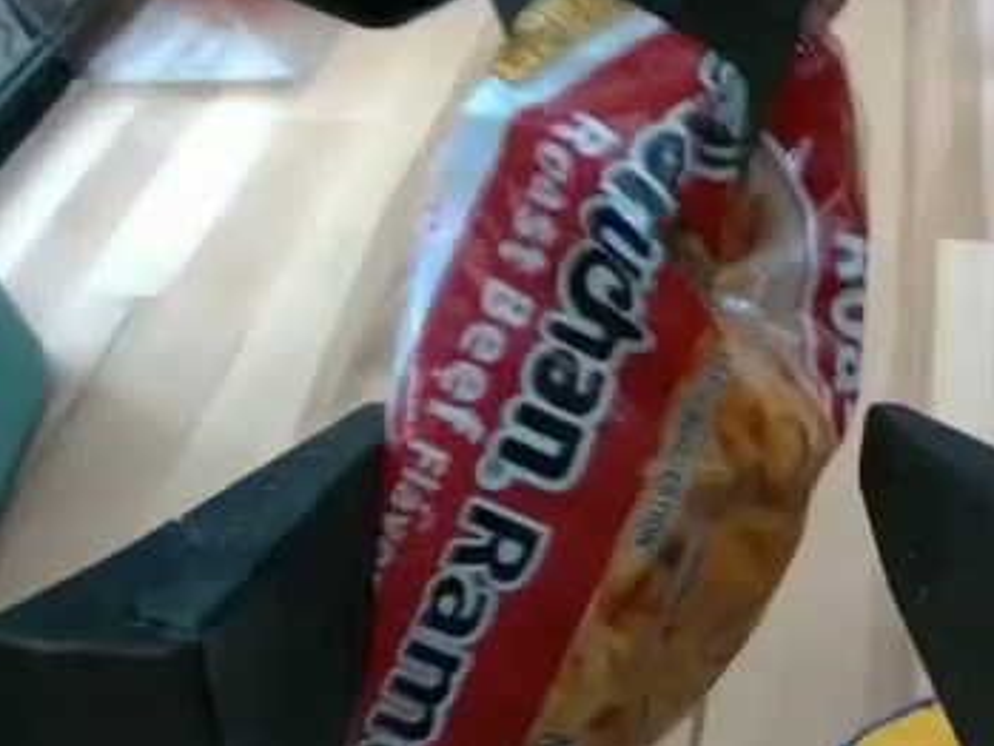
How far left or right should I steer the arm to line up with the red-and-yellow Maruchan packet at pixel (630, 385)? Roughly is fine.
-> 2 mm left
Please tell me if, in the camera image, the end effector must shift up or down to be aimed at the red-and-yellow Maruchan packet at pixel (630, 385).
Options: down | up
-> up
